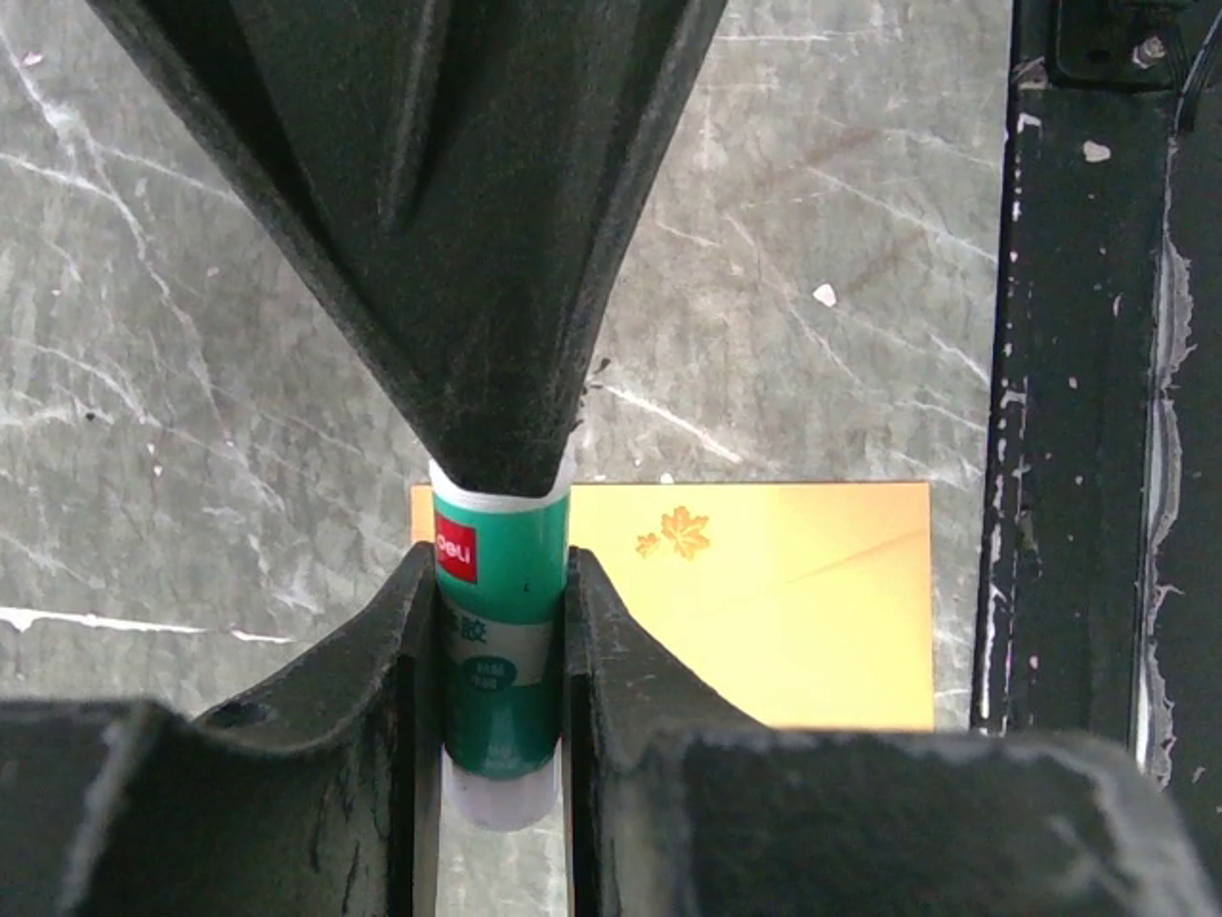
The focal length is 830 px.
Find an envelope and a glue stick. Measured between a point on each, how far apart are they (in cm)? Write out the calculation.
Envelope: pixel (772, 574), depth: about 34.8 cm
Glue stick: pixel (497, 533), depth: about 11.0 cm
Offset in the image plane: about 10.8 cm
Depth offset = 34.8 - 11.0 = 23.8 cm
Distance = sqrt(offset in the image plane^2 + depth offset^2) = sqrt(10.8^2 + 23.8^2) = 26.1 cm
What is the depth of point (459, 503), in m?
0.109
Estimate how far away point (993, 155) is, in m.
0.357
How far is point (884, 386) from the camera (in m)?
0.353
